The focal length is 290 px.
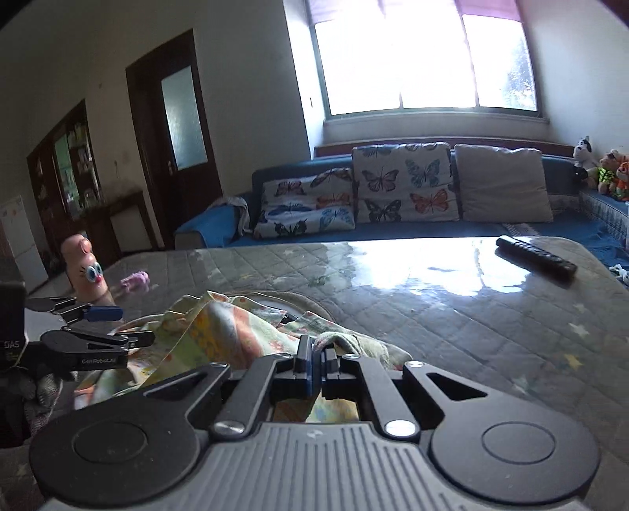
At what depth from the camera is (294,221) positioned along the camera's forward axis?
163.6 cm

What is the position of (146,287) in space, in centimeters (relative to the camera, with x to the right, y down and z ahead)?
(-35.5, 3.1, 54.5)

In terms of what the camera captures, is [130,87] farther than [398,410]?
Yes

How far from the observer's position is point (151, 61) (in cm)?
187.6

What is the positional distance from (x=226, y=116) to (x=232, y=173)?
463 millimetres

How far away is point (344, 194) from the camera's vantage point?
5.673 feet

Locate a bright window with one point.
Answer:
(425, 59)

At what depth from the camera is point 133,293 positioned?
0.528 metres

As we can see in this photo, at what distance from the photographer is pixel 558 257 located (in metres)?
0.350

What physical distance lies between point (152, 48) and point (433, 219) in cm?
274.6

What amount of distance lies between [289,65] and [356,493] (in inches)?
86.01

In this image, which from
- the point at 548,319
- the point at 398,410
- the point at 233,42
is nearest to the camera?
the point at 398,410

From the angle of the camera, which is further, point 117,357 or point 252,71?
point 252,71

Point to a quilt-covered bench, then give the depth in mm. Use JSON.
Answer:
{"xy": [451, 307], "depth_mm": 336}

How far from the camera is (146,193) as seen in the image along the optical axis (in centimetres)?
243.3

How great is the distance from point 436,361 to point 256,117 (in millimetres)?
2094

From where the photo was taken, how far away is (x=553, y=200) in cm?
131.5

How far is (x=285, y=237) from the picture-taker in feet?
5.373

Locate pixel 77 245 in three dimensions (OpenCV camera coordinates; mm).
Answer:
(-512, -59, 475)
